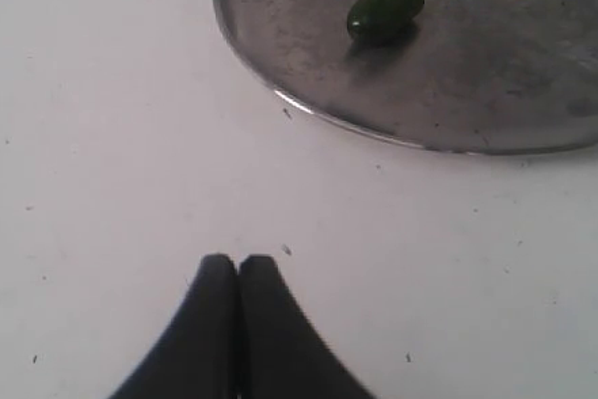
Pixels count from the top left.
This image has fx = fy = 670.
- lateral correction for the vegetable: Right: 7.0 centimeters
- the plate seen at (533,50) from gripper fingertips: 25.2 centimeters
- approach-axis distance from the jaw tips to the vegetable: 21.7 centimeters
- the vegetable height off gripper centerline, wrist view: Up: 1.0 centimeters
